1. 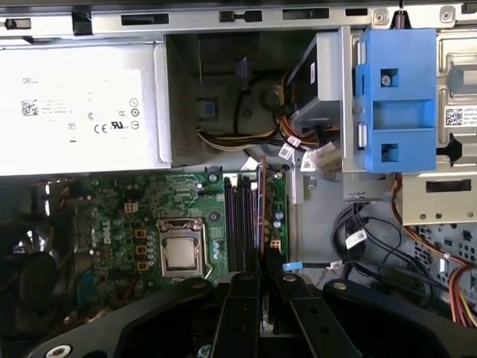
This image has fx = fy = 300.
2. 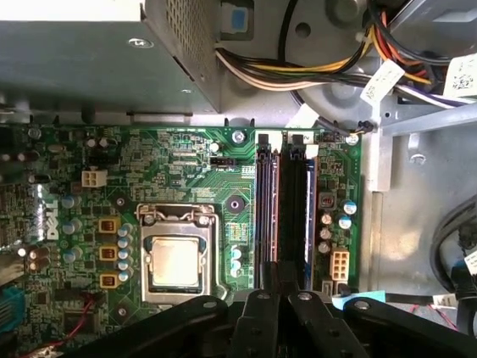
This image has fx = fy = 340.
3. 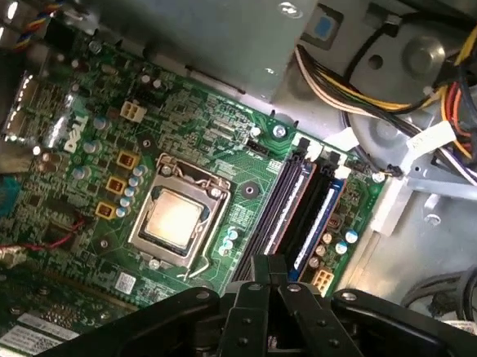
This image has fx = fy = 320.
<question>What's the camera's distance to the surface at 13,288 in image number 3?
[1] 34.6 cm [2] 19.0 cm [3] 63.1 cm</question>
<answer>[2]</answer>
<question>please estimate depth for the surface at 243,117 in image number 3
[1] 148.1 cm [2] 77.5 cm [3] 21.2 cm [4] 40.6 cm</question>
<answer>[3]</answer>
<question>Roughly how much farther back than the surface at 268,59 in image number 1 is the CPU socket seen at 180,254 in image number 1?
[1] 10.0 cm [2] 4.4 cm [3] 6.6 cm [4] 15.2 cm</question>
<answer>[3]</answer>
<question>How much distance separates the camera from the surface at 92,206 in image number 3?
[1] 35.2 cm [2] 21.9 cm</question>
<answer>[2]</answer>
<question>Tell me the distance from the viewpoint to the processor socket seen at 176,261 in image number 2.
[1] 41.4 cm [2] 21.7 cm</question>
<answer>[2]</answer>
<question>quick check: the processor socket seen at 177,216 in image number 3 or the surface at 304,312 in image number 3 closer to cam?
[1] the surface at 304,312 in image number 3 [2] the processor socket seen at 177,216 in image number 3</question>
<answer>[1]</answer>
